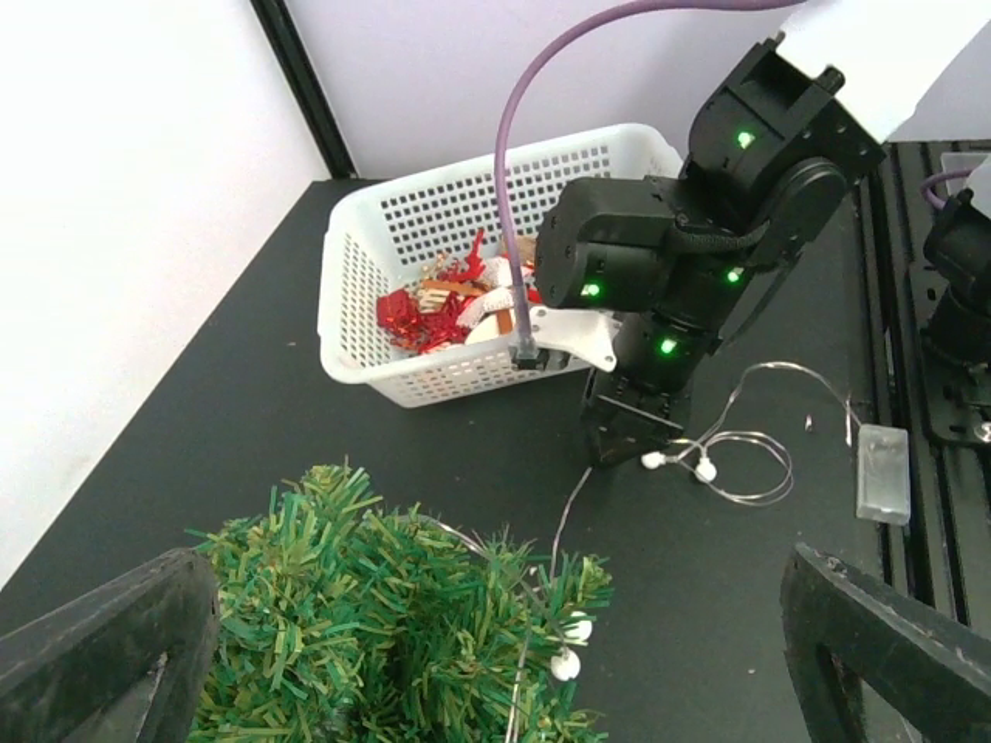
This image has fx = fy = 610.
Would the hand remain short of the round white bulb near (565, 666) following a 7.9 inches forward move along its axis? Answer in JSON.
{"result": false}
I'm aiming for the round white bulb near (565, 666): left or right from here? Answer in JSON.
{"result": "right"}
